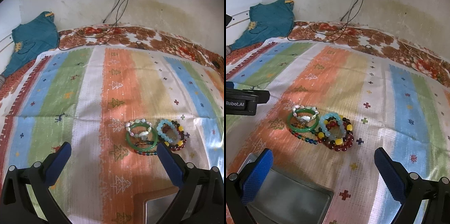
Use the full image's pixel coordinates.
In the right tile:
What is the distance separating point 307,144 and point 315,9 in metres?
0.963

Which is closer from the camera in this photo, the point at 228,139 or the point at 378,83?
the point at 228,139

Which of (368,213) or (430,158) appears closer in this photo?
(368,213)

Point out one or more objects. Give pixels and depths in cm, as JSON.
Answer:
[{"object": "striped cloth", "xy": [399, 108], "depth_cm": 34.1}]

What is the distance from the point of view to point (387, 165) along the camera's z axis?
0.291 ft

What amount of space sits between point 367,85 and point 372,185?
11.43 inches

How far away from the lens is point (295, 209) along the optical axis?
0.152 meters

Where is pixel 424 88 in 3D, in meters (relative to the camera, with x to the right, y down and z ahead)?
(0.382, -0.106, 0.459)

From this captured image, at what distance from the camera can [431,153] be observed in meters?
0.255

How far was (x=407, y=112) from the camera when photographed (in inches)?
13.29

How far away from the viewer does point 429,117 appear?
1.124 ft

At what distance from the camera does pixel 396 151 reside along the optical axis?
0.824ft

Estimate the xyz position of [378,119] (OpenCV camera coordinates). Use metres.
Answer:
(0.100, 0.017, 0.303)

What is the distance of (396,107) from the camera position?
342 mm

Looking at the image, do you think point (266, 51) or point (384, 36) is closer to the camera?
point (266, 51)

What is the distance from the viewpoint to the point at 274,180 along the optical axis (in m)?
0.179

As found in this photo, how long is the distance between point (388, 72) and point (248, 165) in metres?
0.529

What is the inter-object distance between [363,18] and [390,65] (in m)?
0.456
